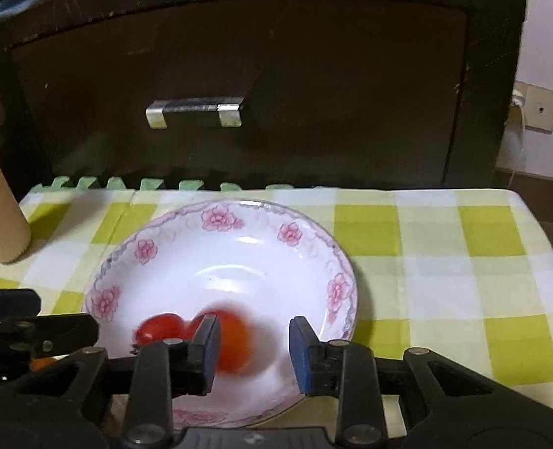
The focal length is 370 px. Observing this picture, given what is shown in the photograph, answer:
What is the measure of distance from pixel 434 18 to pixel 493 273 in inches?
7.73

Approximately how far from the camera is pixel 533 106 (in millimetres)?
575

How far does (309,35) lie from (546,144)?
2.160 feet

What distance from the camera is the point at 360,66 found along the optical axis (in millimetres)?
264

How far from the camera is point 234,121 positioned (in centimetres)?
29.8

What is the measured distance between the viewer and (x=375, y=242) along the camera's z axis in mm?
286

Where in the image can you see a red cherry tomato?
(159, 327)

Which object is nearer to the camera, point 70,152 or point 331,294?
point 331,294

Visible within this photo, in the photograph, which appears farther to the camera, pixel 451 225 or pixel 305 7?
pixel 451 225

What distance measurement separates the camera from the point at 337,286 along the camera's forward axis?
0.755 ft

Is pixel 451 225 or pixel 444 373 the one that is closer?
pixel 444 373

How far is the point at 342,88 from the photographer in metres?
0.279

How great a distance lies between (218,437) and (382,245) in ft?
0.809

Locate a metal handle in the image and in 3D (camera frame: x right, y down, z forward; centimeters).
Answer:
(196, 108), at (-6.7, -9.9, 29.8)

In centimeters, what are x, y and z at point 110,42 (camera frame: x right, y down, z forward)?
(-14.8, -16.8, 28.1)

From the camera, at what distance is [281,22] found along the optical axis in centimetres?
25.2

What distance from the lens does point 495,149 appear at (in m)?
0.276

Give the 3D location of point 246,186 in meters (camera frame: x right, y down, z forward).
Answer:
(-0.030, -0.037, 0.361)

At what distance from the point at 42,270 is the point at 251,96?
9.75 inches
